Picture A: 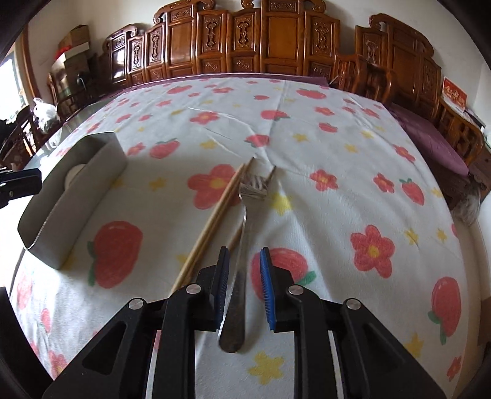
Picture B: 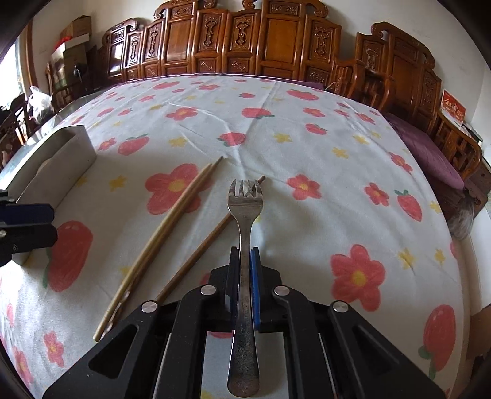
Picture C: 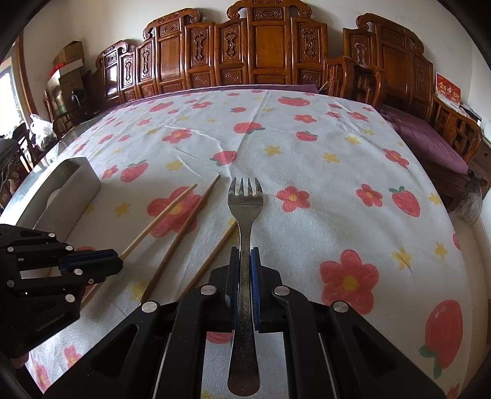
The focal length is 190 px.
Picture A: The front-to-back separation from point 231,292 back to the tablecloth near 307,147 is 11.2 cm.
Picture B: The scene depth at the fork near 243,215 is 13.4 cm.
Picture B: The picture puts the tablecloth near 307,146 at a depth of 22.6 cm.
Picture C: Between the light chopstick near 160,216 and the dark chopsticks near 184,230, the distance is 3.5 cm.
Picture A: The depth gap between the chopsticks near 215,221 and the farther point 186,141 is 9.3 cm.
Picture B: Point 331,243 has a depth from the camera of 14.0 cm.
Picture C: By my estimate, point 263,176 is 21.3 cm from the camera.
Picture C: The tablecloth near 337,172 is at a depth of 21.2 cm.
